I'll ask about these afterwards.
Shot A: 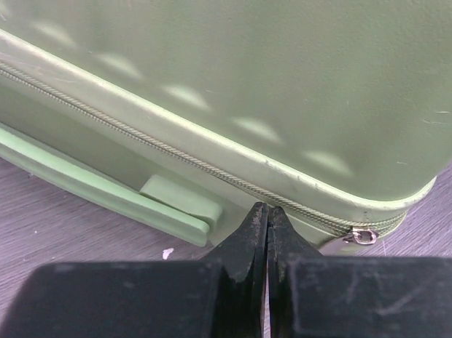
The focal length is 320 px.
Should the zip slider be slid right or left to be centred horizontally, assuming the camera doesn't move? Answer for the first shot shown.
left
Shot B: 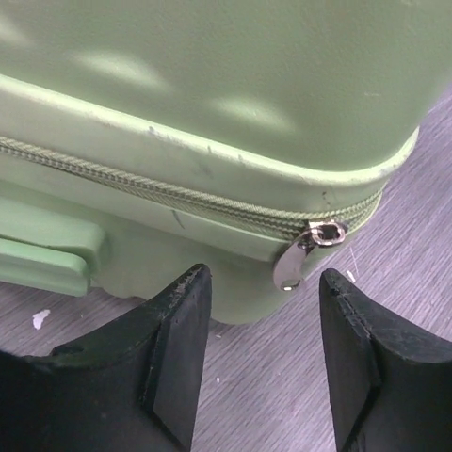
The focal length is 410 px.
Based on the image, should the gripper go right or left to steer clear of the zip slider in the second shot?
left
